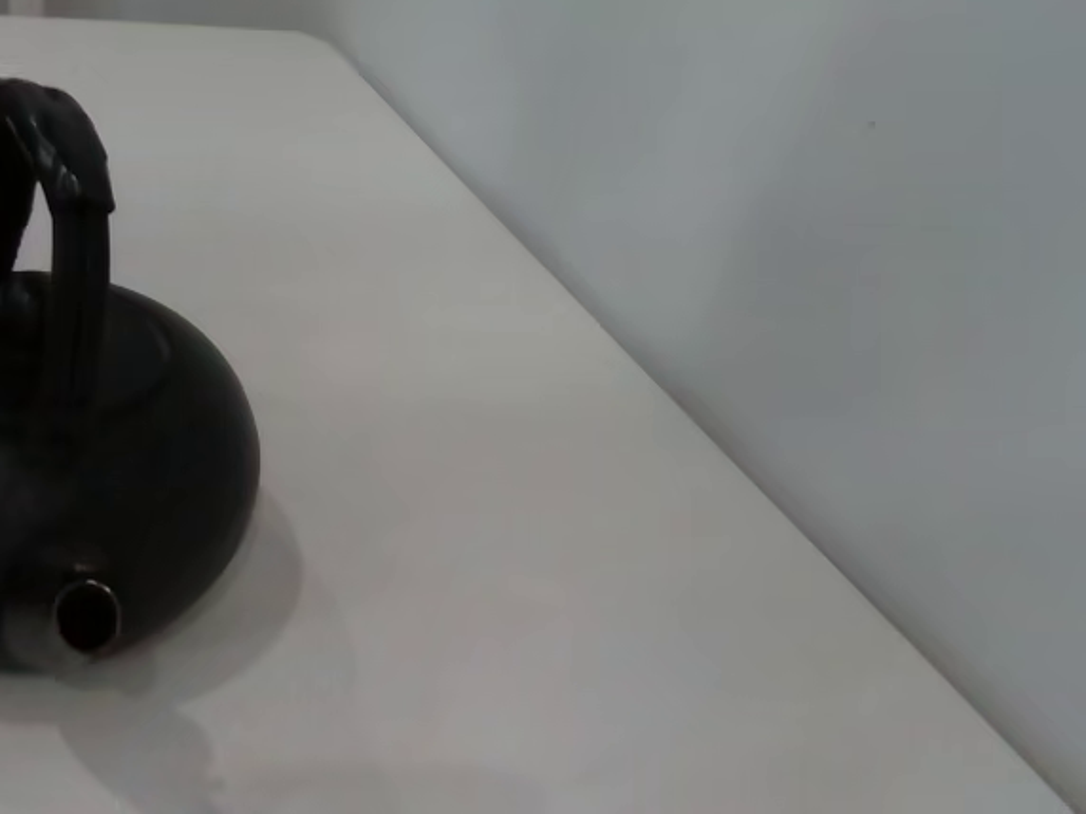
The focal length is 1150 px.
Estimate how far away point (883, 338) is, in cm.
44.0
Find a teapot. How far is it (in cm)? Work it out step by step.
Location: (44, 473)
Edge pixels: (65, 93), (65, 670)
Span in the image = 670 - 93 = 577 px
Real span ≈ 14.0 cm
Depth = focal length * real span / span in the image = 1150 * 14.0 / 577 = 27.9 cm
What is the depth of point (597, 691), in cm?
38.2
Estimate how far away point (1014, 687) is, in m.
0.416
